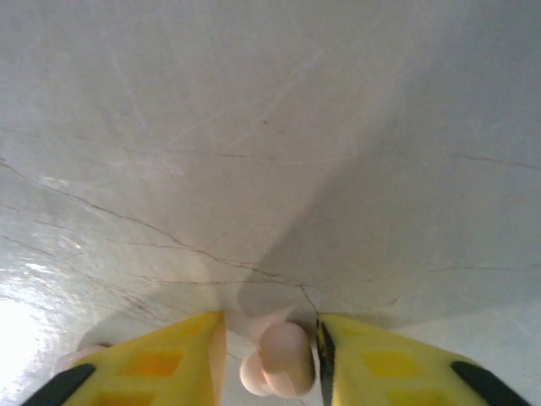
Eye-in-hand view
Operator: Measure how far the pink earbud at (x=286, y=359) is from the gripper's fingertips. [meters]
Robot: 0.01 m
